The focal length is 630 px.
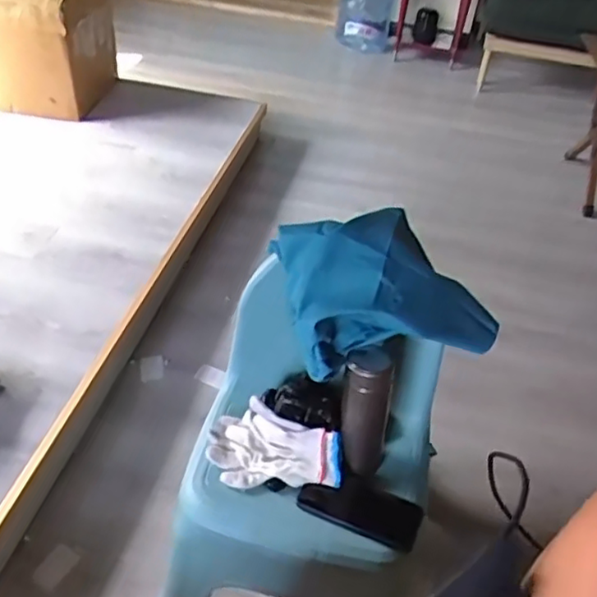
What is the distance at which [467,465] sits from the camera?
4.088 feet

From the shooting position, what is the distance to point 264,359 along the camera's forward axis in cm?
96.9

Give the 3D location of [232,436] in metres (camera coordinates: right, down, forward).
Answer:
(-0.090, 0.189, 0.871)

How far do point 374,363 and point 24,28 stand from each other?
4.211 feet

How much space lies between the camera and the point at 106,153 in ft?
5.406

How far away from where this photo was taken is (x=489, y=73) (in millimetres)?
2703

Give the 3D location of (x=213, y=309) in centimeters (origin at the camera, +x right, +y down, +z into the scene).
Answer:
(-20.2, 2.5, 149.8)

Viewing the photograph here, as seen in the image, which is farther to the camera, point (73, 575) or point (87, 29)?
point (87, 29)

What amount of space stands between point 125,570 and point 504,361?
0.928 m

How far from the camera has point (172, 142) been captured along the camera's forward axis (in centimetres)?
185.7

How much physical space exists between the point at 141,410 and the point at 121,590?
0.336m

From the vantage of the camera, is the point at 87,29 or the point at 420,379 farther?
the point at 87,29

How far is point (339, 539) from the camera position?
0.797 m

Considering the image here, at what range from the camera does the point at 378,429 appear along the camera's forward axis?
816 mm

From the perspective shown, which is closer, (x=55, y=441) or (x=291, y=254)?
(x=291, y=254)

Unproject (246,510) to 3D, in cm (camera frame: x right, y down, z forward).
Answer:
(-6.6, 27.1, 81.4)

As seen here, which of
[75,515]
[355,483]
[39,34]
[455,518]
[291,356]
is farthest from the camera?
[39,34]

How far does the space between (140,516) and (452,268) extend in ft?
3.453

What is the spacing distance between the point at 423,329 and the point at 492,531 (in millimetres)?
549

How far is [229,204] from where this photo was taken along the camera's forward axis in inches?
61.41

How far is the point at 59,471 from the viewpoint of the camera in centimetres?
106.0

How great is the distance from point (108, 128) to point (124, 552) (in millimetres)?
1094

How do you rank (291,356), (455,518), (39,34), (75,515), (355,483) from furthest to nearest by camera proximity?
(39,34) → (455,518) → (75,515) → (291,356) → (355,483)
